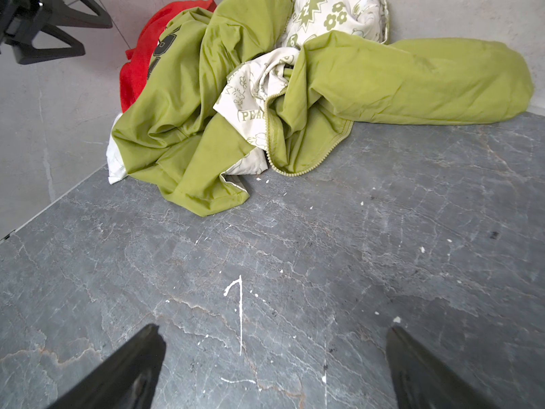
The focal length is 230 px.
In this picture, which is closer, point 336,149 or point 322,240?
point 322,240

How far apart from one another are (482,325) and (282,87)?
312 mm

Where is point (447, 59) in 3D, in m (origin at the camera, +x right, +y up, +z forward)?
(0.196, 0.152, 0.254)

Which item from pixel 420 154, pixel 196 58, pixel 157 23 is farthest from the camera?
pixel 157 23

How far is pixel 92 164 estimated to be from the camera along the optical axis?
1.603 ft

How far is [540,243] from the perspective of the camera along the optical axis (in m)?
0.20

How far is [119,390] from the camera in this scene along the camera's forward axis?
0.07 metres

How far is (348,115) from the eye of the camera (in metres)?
0.30

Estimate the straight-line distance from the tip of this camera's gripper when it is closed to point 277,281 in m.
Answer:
0.15

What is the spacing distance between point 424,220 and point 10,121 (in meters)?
0.63

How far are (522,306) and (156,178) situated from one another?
40.2cm

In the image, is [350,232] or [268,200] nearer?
[350,232]

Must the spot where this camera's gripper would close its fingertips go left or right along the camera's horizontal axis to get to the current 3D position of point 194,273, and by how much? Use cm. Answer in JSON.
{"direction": "left", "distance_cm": 9.1}

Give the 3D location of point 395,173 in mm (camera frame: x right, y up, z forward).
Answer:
(147, 35, 272)

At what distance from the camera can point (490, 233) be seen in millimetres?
215

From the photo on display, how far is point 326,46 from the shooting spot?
0.908 feet

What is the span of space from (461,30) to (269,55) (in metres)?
0.26

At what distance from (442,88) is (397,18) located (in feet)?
0.56

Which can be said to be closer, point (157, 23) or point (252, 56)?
point (252, 56)

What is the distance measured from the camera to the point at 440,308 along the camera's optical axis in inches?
7.71

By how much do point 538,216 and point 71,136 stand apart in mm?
690

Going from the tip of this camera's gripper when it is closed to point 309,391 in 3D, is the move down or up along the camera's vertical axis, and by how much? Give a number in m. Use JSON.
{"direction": "down", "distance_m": 0.094}

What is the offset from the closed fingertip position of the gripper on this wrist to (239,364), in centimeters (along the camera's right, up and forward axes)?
(-3.0, -8.7, 11.5)

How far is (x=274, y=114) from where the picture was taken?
28.8 centimetres

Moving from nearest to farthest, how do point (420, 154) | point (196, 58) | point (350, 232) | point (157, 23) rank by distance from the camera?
point (350, 232)
point (420, 154)
point (196, 58)
point (157, 23)

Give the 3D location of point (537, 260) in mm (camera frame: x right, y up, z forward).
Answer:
(230, -45, 197)

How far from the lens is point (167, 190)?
0.33 metres
